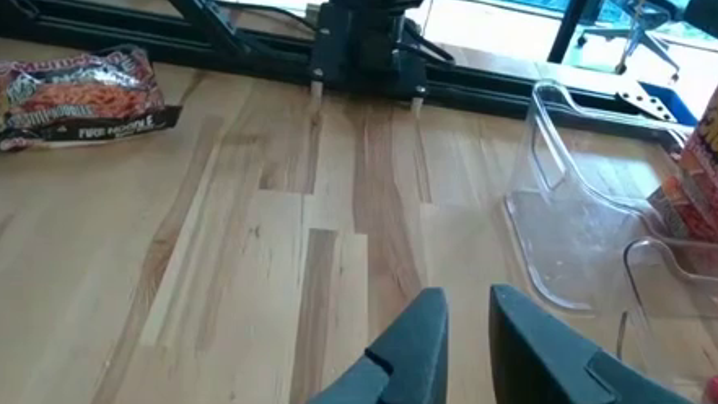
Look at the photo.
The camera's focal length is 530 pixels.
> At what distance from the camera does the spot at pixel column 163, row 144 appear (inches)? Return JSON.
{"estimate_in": 18.2}
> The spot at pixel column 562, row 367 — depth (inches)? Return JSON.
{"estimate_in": 2.6}
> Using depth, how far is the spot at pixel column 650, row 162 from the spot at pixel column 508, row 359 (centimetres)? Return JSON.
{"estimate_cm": 58.4}
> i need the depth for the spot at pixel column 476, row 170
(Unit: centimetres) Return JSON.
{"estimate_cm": 50.6}
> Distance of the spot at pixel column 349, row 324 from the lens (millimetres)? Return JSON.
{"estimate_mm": 343}
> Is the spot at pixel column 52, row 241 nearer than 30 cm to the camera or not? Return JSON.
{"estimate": false}
